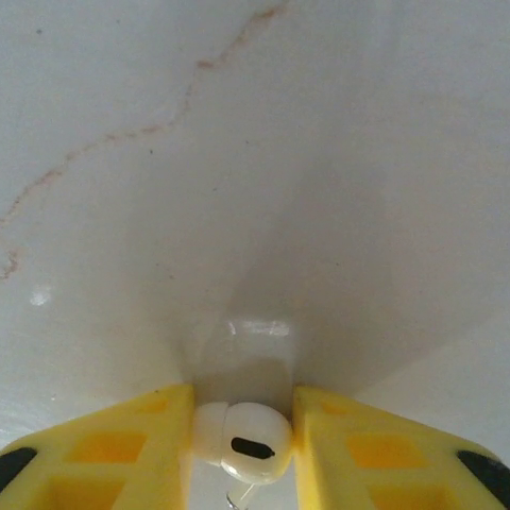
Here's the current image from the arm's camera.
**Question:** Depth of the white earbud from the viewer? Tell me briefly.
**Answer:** The depth of the white earbud is 8.2 centimeters.

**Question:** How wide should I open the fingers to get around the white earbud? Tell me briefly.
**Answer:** The true width of the white earbud is 2.0 centimeters.

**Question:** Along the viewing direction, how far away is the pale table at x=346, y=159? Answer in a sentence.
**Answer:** The picture puts the pale table at a depth of 6.8 centimeters.

